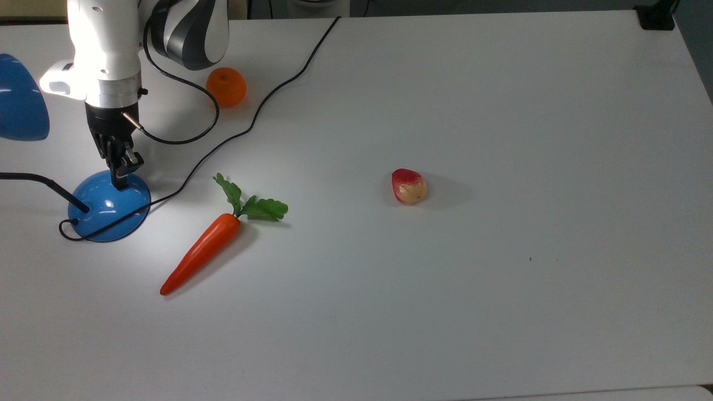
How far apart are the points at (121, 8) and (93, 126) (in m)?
0.199
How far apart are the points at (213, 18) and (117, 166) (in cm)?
30.4
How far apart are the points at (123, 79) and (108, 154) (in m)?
0.159
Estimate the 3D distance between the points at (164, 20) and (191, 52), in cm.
5.4
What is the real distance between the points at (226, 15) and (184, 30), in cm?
7.4
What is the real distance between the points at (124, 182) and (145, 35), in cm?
27.0
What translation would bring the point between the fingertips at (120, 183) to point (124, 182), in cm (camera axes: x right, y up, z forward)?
1.3, 0.2, -1.1
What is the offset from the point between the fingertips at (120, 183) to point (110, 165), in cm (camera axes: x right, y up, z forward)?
0.1, 3.0, -3.7
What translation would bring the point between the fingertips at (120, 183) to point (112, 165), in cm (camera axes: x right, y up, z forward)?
0.7, 2.8, -4.2
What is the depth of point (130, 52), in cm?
68.8
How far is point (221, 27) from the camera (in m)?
0.728
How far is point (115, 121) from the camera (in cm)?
74.5
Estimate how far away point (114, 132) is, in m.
0.757
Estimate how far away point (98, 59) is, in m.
0.671
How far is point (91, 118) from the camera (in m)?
0.746
